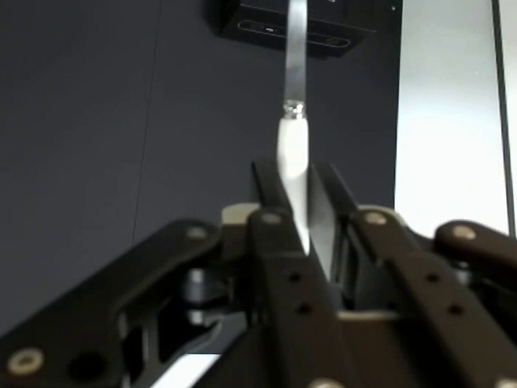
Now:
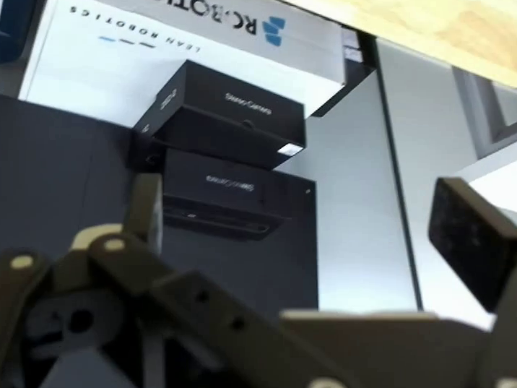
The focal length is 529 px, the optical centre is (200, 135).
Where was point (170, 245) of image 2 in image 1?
[246, 62]
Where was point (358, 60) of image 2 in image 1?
out of view
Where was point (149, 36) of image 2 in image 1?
out of view
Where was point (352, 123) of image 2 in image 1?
out of view
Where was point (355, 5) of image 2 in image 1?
out of view
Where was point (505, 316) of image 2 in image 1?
on the gripper
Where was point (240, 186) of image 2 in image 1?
out of view
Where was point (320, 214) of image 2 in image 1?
[405, 33]
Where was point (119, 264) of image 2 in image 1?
on the gripper
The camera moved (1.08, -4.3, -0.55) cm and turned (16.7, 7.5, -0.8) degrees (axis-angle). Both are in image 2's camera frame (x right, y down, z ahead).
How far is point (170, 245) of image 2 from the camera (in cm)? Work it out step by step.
Match in image 1: (246, 62)
Lens distortion: small
Corrected for the turn = (246, 62) rotated by (-16.7, -7.5, 0.8) degrees = (176, 218)
Disparity in y = 218 - 245 = -27 px
Pixels from centre = 218 - 135 = 83 px
Depth = (focal length * move down - pixels from centre * move ahead) / disparity = (529 * (-4.3) - 83 * (-0.55)) / (-27) = (-2274.7 - (-45.65)) / (-27) = -2229.05 / (-27) = 82.6 cm
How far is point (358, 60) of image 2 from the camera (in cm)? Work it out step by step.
Match in image 1: out of view, so can't triangulate
Depth ~ 88.7 cm
